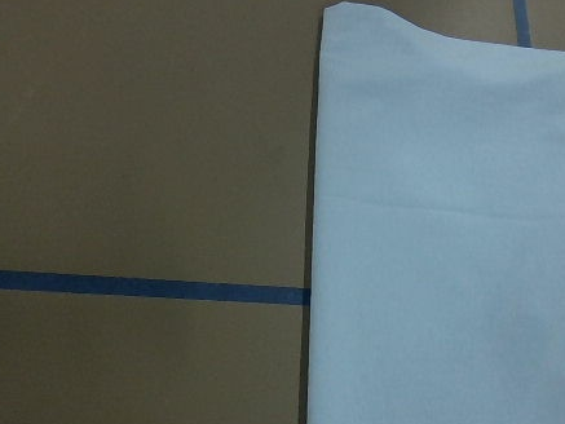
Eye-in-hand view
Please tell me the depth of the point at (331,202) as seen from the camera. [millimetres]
Looks like 356 mm.
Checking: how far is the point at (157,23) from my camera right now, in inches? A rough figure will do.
It's 15 in away.
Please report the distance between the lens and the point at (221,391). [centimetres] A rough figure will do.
It's about 31 cm away.
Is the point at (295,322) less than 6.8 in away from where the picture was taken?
no
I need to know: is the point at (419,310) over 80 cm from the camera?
no
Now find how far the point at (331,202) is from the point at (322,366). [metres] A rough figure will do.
It's about 0.10 m.
